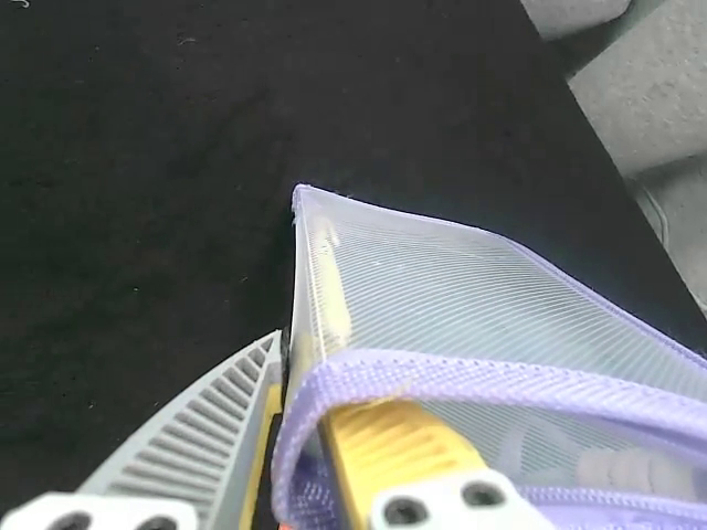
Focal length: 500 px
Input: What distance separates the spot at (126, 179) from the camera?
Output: 262 mm
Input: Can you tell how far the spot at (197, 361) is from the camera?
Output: 257 mm
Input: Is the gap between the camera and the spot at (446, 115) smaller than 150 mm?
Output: No
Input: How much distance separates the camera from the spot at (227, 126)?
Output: 292 mm
